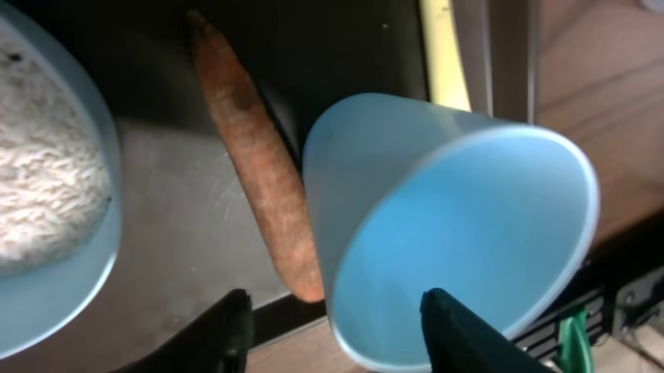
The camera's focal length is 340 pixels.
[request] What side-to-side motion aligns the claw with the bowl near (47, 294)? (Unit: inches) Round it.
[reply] 4 inches left
